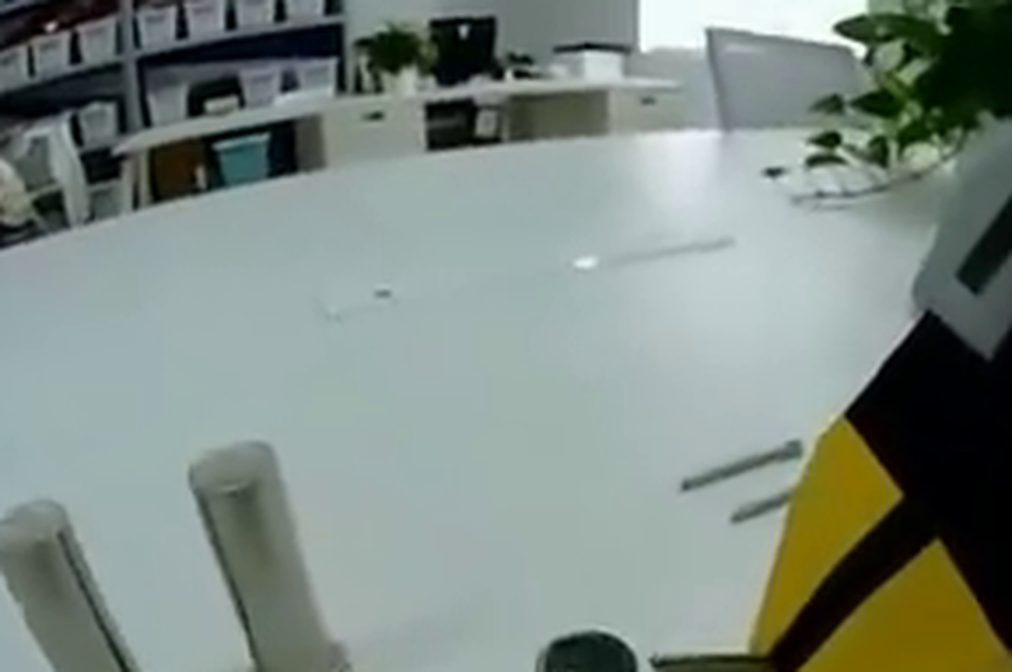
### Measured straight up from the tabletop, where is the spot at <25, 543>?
Roughly 6.4 cm.

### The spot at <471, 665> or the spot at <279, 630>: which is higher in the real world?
The spot at <279, 630>.

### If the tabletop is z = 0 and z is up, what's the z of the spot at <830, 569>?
Roughly 6.2 cm.

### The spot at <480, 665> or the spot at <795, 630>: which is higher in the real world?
The spot at <795, 630>.

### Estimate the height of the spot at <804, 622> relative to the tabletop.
Roughly 5.3 cm.

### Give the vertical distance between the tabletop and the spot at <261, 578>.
Roughly 4.1 cm.

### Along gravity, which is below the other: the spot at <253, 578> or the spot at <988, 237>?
The spot at <253, 578>.

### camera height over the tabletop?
Roughly 13.7 cm.

